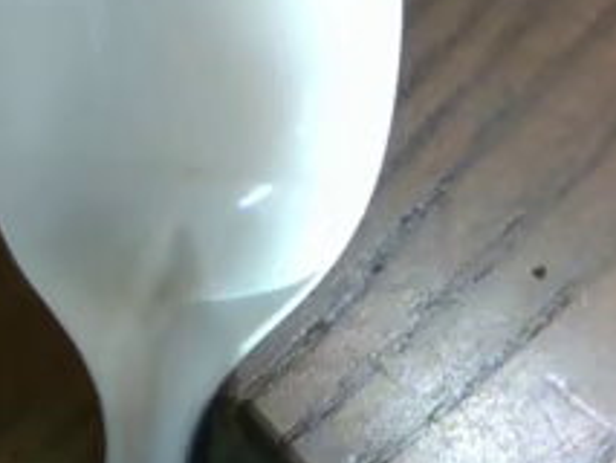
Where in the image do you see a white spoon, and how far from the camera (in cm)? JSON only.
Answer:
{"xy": [195, 4], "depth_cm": 7.9}

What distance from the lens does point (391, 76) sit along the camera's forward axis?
8.9 cm

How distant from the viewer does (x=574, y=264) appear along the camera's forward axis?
0.330 feet

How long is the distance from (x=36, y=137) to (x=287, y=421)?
4.0 cm

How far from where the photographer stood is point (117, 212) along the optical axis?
0.09 metres

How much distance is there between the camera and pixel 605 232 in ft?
0.33

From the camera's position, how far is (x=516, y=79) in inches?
3.65

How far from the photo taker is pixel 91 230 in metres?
0.09

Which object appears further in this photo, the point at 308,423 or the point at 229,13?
the point at 308,423

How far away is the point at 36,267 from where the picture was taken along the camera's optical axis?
0.09 metres

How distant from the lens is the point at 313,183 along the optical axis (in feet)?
0.29

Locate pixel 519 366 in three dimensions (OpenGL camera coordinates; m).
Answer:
(0.020, -0.013, -0.104)

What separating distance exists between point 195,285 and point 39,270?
1.5cm

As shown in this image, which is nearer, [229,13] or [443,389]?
[229,13]

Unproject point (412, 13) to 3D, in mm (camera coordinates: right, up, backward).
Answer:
(9, 20, -88)
